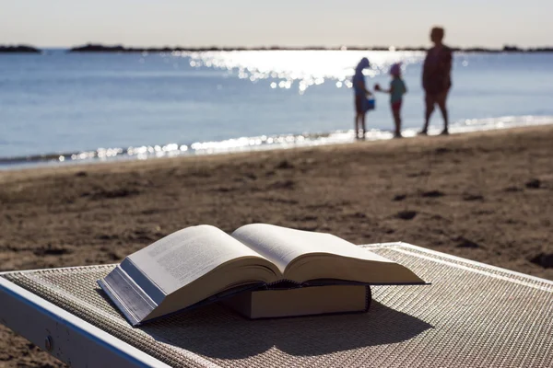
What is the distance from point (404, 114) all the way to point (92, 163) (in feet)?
51.3

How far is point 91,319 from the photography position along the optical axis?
5.87 feet

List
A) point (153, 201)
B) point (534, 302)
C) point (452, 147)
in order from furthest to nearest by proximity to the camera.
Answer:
point (452, 147) > point (153, 201) > point (534, 302)

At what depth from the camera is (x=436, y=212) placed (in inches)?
231

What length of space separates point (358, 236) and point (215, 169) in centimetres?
326

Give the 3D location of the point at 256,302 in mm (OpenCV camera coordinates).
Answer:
(-45, 268, 1818)

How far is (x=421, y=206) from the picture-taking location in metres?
6.12

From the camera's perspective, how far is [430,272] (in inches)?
93.6

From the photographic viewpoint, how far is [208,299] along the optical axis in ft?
5.86

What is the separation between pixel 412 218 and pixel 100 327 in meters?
4.19

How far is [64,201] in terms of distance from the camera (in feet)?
22.0

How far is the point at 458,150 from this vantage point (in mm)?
9172

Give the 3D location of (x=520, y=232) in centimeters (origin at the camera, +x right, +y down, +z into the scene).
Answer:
(159, 32, 526)

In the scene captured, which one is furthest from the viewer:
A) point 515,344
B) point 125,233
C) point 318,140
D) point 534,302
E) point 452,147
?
point 318,140

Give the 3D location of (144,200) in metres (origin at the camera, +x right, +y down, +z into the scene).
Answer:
(-1.09, 0.13, 6.65)

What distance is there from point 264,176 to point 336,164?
3.75 ft

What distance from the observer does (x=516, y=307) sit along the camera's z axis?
6.75ft

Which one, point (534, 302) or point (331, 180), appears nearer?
point (534, 302)

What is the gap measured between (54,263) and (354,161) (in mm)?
4712

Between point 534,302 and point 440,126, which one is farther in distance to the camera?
point 440,126

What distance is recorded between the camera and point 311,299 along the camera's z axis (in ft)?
6.18

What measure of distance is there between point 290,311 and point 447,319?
0.38 metres

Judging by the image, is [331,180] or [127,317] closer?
[127,317]
